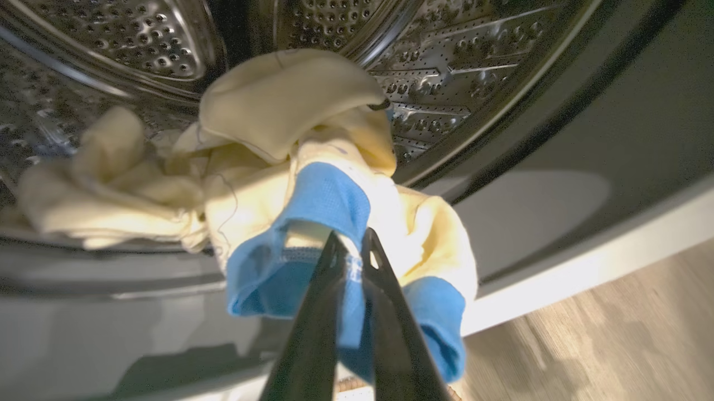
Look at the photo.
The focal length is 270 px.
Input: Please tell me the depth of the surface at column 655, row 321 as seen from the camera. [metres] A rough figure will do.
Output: 0.60
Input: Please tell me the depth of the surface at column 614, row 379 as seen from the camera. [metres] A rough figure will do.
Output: 0.52
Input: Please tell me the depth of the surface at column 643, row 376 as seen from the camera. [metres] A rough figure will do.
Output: 0.53
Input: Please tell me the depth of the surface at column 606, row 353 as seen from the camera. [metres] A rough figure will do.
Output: 0.55
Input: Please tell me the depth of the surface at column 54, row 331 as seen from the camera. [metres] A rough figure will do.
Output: 0.13
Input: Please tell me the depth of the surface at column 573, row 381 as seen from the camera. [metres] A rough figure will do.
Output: 0.51
